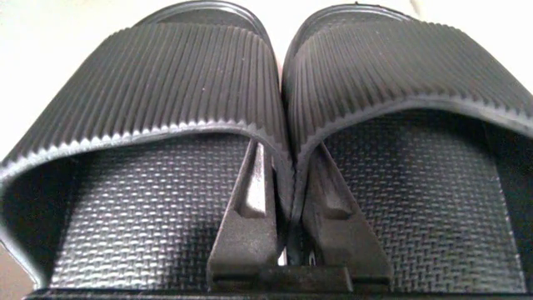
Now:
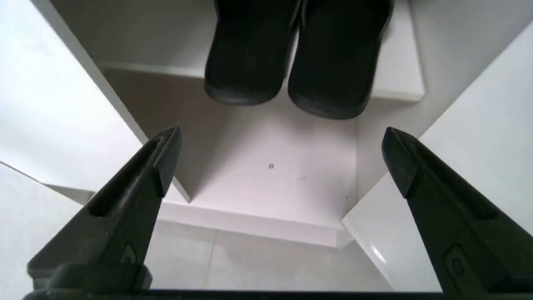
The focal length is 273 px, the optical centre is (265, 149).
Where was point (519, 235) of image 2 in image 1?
on the gripper
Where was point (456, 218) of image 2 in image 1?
on the gripper
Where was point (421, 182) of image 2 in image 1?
on the gripper
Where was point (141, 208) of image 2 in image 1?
on the gripper
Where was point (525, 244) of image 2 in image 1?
on the gripper
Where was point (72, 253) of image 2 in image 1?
on the gripper
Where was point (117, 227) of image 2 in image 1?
on the gripper
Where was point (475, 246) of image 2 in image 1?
on the gripper
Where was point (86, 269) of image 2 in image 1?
on the gripper
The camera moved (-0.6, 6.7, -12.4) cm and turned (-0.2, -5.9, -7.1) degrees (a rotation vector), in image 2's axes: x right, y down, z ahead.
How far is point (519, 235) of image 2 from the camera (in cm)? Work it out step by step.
Match in image 1: it moves with the camera, so can't triangulate
Depth: about 7.0 cm
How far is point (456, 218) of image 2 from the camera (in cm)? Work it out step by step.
Match in image 1: it moves with the camera, so can't triangulate
Depth: about 7.8 cm
